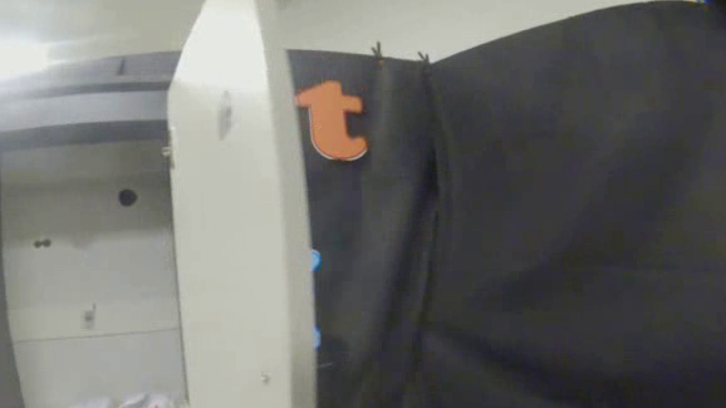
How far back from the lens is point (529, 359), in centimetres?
85.9 centimetres.
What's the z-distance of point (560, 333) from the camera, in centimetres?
81.4 centimetres.
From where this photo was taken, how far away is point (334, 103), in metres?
1.081 metres.
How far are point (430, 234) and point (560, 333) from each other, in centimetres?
46.9 centimetres.
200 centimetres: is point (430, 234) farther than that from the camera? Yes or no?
No.
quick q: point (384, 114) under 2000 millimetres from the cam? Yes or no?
Yes.
